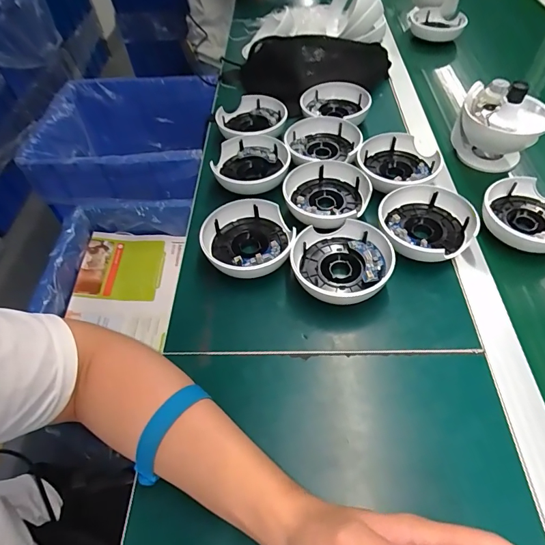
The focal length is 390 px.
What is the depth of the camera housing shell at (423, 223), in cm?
50.1
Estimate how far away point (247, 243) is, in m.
0.477
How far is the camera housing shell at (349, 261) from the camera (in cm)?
46.7
